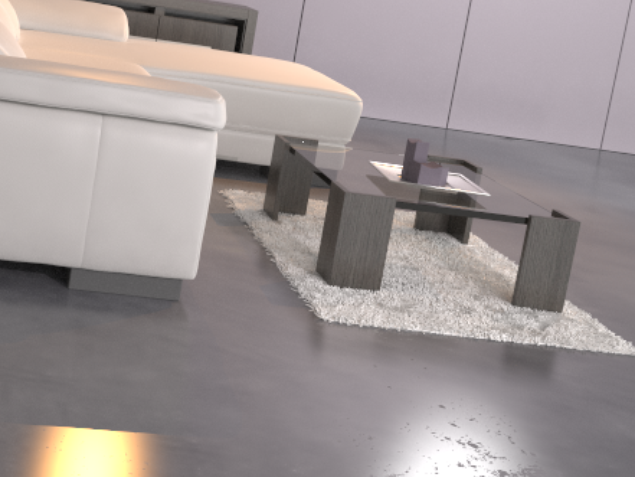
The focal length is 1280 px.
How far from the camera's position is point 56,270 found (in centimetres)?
329

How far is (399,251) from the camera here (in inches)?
165

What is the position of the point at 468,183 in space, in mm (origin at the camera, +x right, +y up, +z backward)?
(461, 172, -4001)

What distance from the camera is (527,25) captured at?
773 centimetres

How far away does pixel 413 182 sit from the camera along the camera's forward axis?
3.89 meters

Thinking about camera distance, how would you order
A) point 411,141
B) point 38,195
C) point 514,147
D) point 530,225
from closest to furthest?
point 38,195, point 530,225, point 411,141, point 514,147

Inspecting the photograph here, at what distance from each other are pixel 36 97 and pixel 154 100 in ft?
0.94

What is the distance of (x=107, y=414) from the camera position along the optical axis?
2.42m

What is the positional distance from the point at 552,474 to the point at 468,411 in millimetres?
306

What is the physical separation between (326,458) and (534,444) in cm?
52

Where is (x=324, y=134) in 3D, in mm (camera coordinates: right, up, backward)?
(28, 412, -5081)

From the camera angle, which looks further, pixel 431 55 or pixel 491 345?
pixel 431 55

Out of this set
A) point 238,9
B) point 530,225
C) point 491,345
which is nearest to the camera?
point 491,345

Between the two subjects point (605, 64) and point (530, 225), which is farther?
point (605, 64)

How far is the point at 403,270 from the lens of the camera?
3.95 metres

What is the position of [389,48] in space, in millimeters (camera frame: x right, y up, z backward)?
(424, 1124, -7561)

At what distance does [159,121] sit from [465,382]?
951 mm

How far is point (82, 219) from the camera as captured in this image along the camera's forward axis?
10.1ft

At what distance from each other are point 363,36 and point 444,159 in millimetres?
3108

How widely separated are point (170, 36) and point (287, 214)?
267 cm

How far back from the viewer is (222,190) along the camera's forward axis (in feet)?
15.3

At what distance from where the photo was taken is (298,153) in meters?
4.14

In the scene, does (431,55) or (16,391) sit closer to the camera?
(16,391)
